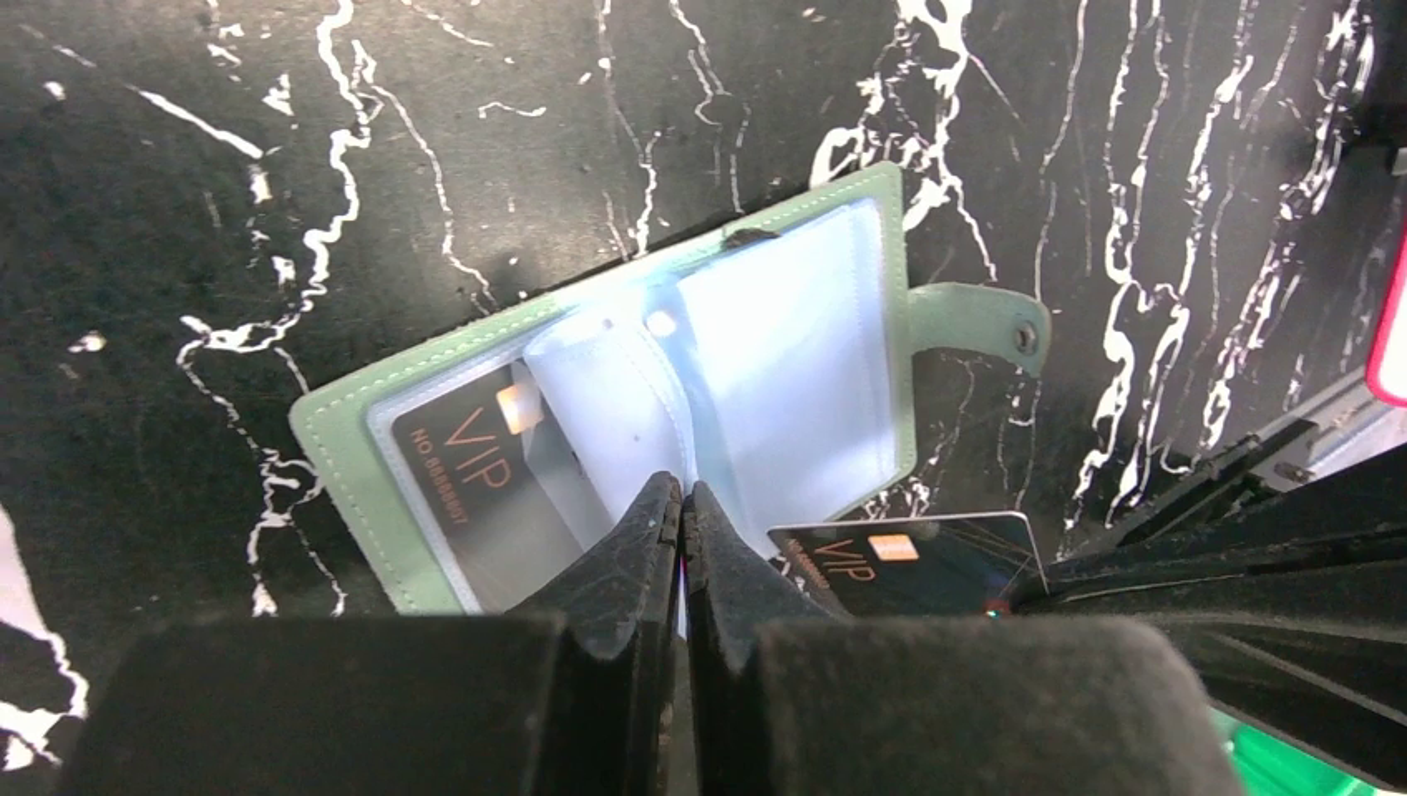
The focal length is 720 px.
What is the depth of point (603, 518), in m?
0.176
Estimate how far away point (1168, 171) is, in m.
0.270
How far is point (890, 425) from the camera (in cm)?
22.2
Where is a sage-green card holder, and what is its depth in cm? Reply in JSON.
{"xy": [710, 365], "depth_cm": 17.4}
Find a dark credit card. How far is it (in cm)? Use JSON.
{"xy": [929, 564], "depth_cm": 15.4}
